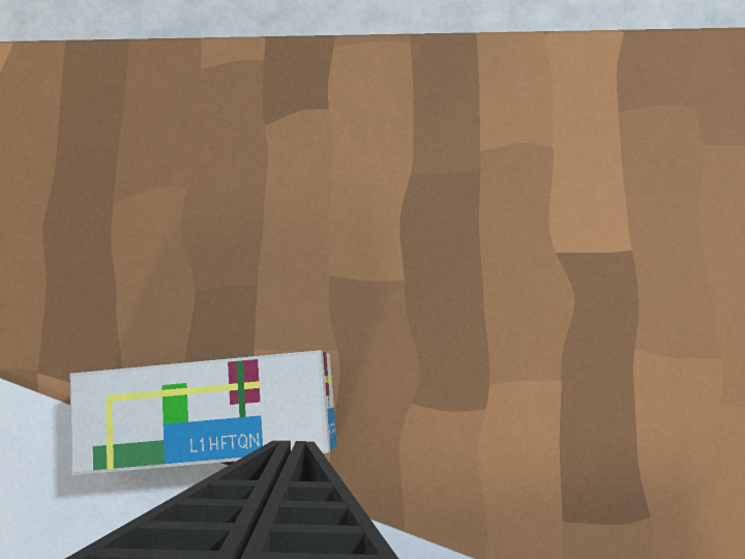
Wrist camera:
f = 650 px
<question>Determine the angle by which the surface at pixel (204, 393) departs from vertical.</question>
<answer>About 90 deg.</answer>
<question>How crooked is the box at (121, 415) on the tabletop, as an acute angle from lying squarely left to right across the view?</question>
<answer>About 5 deg.</answer>
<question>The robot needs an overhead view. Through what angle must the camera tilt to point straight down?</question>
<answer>About 10 deg.</answer>
